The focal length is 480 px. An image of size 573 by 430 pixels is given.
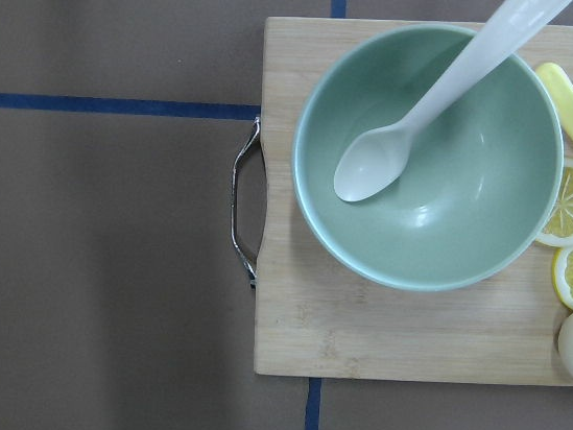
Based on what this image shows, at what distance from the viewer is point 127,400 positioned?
35.1 cm

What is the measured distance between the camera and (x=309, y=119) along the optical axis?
25.3 centimetres

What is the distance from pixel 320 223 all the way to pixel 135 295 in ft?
0.531

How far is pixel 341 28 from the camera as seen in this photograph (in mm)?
314

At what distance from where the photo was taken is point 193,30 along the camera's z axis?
328mm

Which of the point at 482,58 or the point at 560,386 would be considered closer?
the point at 482,58

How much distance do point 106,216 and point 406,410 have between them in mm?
256

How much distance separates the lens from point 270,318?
329 millimetres

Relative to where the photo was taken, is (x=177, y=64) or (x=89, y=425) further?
(x=89, y=425)

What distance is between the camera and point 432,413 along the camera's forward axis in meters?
0.348

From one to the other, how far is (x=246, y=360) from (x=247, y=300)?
45 millimetres

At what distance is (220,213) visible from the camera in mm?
339

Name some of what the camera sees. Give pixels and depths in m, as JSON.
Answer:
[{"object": "wooden board", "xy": [368, 321], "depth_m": 0.328}, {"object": "green bowl", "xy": [473, 207], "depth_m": 0.282}]

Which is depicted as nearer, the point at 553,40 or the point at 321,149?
the point at 321,149

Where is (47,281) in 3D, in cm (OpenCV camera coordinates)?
(-17.1, 4.8, 34.5)

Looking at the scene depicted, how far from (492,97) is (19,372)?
367 millimetres

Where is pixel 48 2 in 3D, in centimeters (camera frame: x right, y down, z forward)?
(-16.3, -14.5, 32.8)

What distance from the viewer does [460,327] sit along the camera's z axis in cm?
32.7
